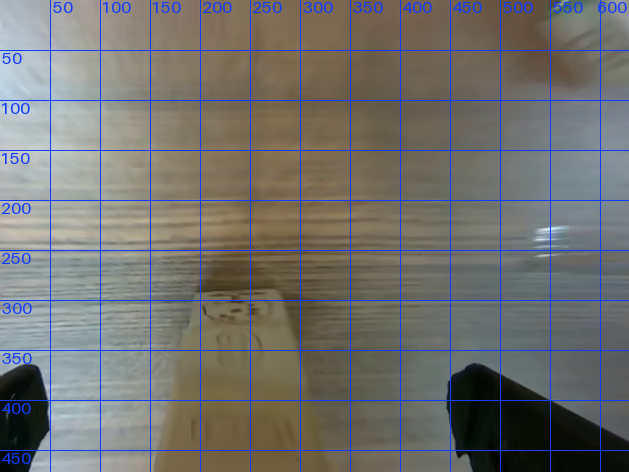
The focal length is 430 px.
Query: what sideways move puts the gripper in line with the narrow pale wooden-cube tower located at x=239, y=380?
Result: left: 0.3 cm
